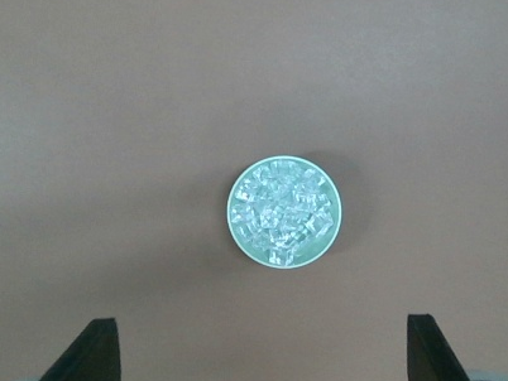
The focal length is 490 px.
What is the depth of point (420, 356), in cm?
13.4
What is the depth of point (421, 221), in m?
0.622
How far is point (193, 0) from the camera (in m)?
0.606
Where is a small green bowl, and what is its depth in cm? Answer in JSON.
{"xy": [316, 246], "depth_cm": 58.1}
